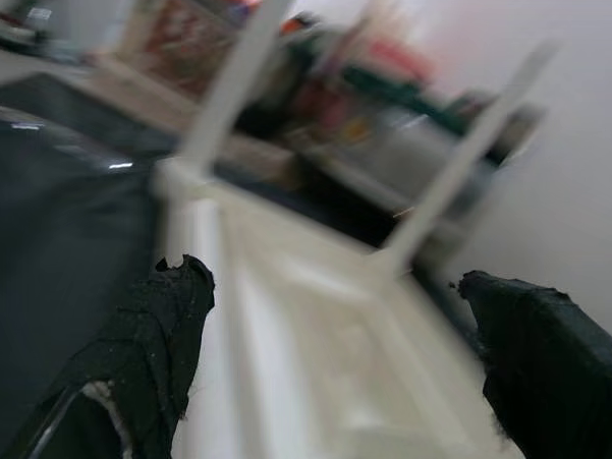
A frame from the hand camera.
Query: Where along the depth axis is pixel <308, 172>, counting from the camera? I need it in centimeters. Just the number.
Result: 84.6
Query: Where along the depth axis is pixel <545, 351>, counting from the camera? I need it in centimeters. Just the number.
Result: 7.3
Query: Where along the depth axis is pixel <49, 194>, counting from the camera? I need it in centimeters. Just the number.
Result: 36.9
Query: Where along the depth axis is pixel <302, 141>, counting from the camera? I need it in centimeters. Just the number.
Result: 83.3
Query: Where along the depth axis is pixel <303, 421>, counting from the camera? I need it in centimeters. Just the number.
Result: 29.2
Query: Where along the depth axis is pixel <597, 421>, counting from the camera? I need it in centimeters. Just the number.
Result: 6.1
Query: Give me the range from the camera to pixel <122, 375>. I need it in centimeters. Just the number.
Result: 6.3
